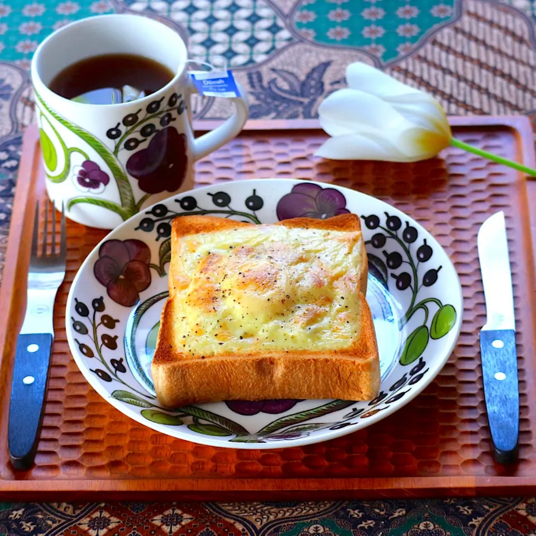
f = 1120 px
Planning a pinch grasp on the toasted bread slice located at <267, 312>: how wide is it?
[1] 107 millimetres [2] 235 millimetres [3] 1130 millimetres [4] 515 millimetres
1
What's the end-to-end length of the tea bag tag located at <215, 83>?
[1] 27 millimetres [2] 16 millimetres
1
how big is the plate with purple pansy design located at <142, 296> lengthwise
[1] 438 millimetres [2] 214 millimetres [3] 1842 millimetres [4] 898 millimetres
2
